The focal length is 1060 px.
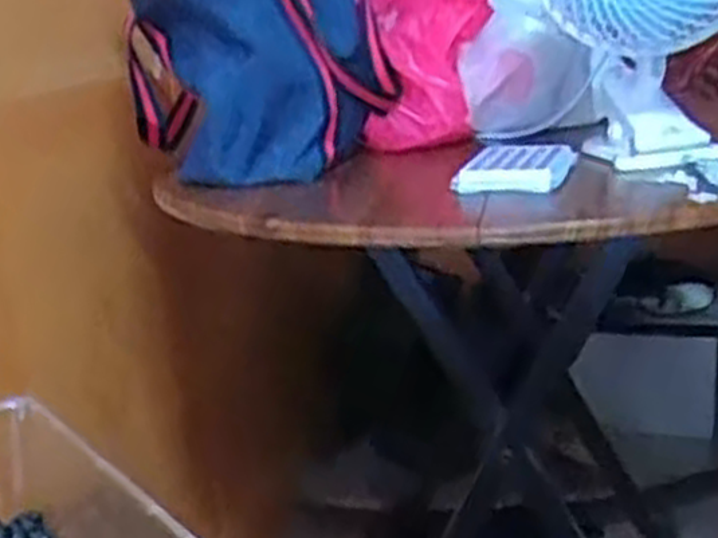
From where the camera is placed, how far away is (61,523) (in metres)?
0.77

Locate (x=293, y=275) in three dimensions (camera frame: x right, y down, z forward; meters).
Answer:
(-0.097, 0.010, 1.566)

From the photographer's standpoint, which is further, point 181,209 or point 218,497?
point 218,497

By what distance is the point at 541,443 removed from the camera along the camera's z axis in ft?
5.48

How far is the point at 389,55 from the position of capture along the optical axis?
112.4 cm

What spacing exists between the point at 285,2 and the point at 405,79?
17.4 cm

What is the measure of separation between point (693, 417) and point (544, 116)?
0.93 meters

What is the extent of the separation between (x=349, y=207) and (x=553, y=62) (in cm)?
29.1

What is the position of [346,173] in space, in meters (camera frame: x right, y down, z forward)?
(-0.012, -0.096, 1.072)

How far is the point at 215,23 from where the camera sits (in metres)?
0.98

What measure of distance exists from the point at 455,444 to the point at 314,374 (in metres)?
0.30

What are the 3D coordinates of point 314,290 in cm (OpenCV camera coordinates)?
(-6.6, 3.2, 158.9)

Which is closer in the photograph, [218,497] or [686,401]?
[218,497]

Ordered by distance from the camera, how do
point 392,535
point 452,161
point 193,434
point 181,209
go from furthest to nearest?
point 392,535, point 193,434, point 452,161, point 181,209

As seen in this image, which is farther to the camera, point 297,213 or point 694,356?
point 694,356

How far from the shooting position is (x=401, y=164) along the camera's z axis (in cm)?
109.7

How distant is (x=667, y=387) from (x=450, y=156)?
0.94 meters

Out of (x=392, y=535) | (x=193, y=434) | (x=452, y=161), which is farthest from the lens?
(x=392, y=535)

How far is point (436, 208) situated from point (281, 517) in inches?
32.86

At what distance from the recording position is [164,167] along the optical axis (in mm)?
1168

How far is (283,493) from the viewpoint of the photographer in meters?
1.73

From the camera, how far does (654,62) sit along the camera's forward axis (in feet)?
3.22

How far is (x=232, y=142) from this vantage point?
106.7 centimetres
